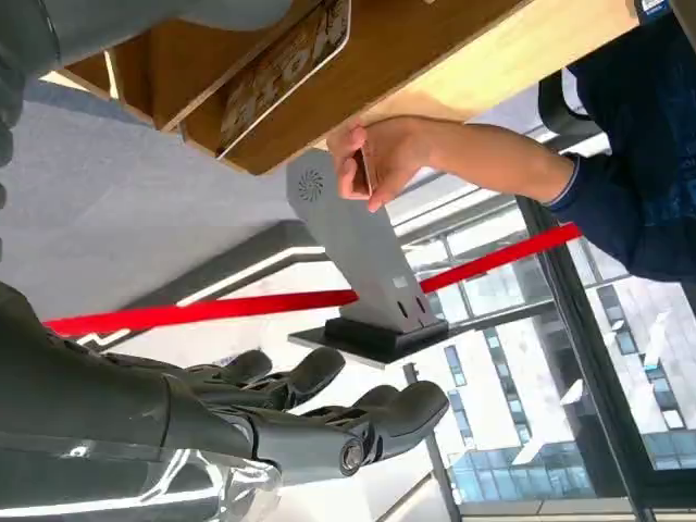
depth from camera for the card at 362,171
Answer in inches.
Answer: Approximately 18.3 in.
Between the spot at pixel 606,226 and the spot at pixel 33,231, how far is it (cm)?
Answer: Approximately 243.4 cm.
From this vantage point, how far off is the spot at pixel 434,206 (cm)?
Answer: Approximately 356.5 cm.
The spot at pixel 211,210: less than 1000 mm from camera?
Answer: No.
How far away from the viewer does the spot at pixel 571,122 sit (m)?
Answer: Approximately 0.884 m.
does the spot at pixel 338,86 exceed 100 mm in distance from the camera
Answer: Yes.
